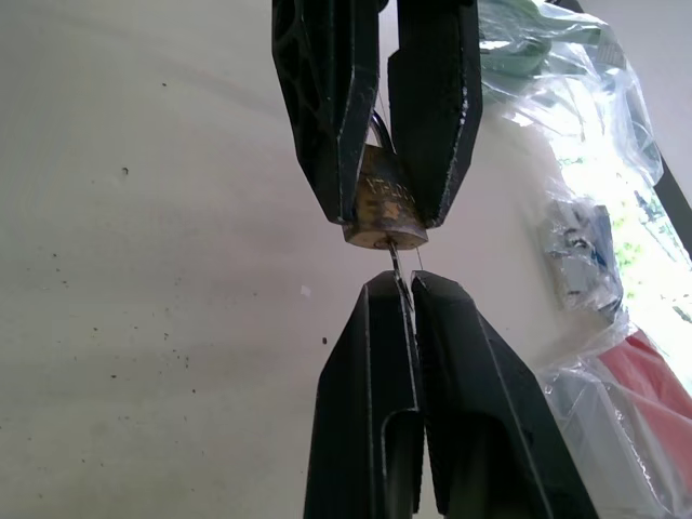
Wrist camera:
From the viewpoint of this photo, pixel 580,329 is 36 centimetres away.
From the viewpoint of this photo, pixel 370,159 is 10 centimetres away.
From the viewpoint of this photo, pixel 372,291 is 8 centimetres away.
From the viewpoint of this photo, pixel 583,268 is 40 centimetres away.
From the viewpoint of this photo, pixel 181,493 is 14 centimetres away.
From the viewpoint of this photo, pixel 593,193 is 48 centimetres away.
